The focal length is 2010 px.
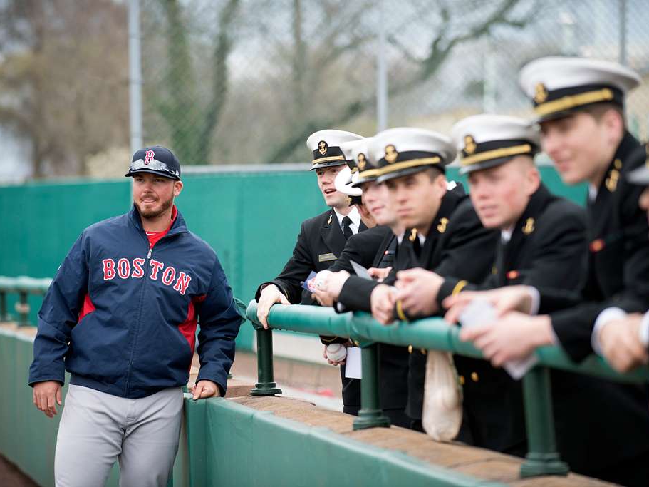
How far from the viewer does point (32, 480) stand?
45.5 feet

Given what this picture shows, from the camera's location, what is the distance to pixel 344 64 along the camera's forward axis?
16.6 meters

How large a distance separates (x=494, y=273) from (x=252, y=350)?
11947 millimetres

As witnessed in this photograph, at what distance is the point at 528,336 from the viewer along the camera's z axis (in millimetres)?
4700

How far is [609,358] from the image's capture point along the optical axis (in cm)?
433

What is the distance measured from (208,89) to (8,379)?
4702 mm

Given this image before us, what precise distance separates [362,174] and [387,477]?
1559mm

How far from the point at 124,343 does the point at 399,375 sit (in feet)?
4.29

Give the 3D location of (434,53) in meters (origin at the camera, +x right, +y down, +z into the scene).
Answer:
(0.83, -1.43, 15.08)

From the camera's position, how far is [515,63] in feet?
47.9

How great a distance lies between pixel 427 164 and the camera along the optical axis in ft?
20.7

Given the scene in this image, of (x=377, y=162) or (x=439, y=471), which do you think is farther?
(x=377, y=162)

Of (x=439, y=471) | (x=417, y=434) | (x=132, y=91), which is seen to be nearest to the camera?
(x=439, y=471)

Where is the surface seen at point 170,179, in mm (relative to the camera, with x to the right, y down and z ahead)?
(-696, -290, 9114)

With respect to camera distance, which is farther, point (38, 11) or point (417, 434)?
point (38, 11)

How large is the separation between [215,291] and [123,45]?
2497 inches

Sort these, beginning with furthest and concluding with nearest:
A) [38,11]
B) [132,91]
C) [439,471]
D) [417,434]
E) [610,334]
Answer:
1. [38,11]
2. [132,91]
3. [417,434]
4. [439,471]
5. [610,334]

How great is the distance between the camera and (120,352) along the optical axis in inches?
336

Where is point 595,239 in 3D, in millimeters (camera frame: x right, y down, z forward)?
(687, -9, 5093)

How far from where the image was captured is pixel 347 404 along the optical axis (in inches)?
362

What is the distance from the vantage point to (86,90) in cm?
7143

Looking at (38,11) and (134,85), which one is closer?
(134,85)

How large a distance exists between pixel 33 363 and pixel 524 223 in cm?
360
